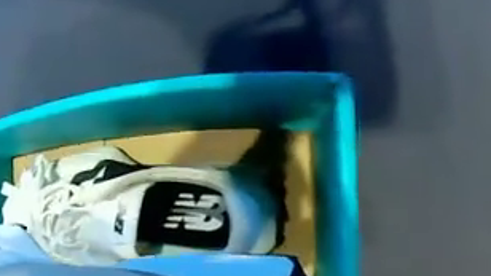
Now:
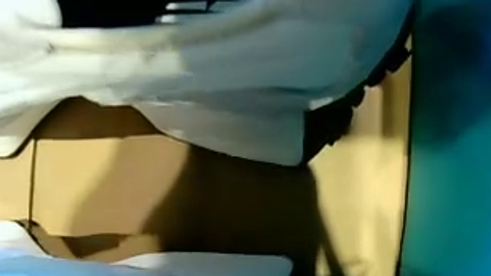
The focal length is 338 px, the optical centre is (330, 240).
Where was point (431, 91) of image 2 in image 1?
[318, 220]
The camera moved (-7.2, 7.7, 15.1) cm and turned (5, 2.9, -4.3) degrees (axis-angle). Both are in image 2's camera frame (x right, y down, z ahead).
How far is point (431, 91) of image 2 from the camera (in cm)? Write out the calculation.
Match in image 1: (318, 220)
Lens distortion: too large to triangulate
Estimated depth: about 14.3 cm
